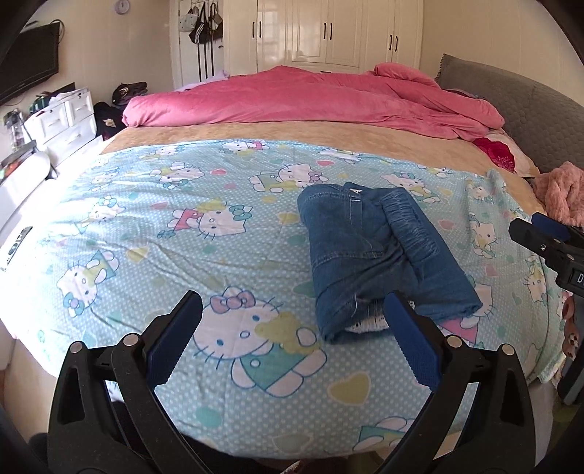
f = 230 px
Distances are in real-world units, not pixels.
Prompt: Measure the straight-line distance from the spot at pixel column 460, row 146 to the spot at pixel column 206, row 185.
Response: ~97.9 cm.

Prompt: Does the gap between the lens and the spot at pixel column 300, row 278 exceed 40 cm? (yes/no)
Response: No.

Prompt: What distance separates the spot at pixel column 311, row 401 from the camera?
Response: ~14.5 cm.

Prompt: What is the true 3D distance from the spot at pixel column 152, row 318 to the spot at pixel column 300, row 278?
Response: ~16.6 cm.

